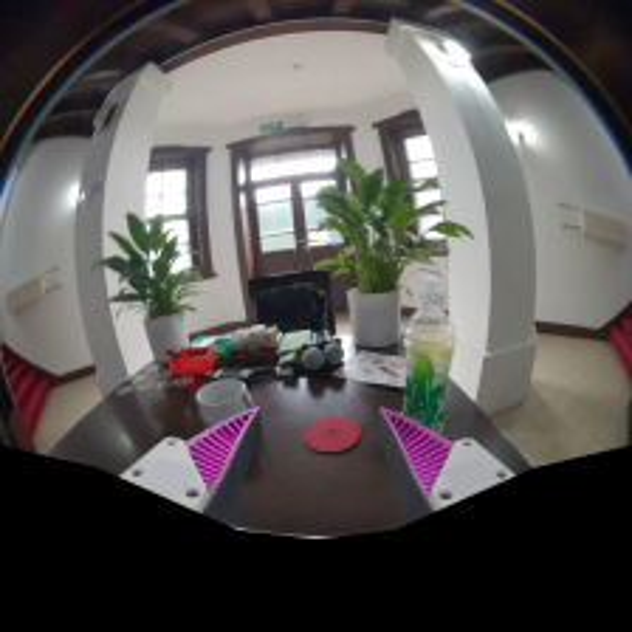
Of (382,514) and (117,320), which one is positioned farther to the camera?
(117,320)

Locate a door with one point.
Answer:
(289, 213)

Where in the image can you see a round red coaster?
[334, 435]

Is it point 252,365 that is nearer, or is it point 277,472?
point 277,472

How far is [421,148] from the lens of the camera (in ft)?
8.804

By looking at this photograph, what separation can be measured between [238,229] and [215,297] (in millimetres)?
1067

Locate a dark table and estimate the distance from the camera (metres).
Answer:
(283,481), 0.300 metres

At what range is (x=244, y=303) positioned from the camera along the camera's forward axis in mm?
3616

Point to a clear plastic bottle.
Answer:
(430,317)

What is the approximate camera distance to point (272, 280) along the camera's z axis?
1.307 meters

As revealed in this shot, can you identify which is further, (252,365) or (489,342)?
(489,342)

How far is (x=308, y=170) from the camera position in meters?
3.346

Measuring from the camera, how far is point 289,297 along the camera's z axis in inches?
48.74

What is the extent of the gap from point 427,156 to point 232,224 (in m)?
2.991

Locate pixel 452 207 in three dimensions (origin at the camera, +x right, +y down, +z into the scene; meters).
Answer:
(0.759, -0.602, 1.134)

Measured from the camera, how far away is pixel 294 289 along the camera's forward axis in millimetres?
1230

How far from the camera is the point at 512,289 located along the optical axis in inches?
37.15

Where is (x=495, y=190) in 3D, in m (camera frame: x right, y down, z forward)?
(0.843, -0.590, 0.815)

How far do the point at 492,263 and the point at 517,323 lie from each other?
389 mm

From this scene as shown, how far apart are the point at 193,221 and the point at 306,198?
1.752 meters

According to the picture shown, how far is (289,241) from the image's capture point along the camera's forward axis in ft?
12.010
